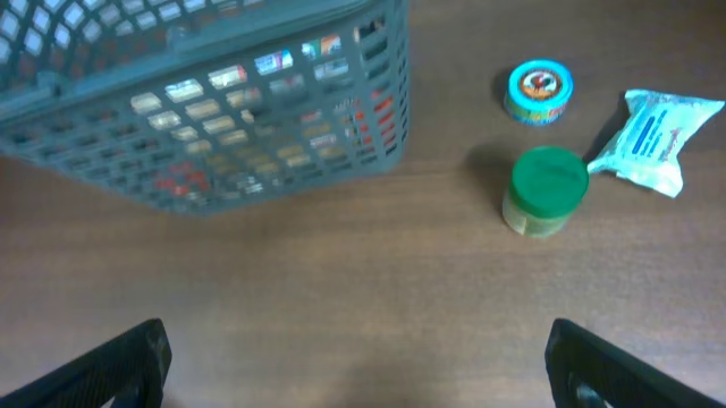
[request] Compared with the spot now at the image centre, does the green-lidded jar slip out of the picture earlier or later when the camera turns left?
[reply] Earlier.
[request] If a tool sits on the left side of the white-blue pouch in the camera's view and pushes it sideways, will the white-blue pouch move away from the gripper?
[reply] Yes.
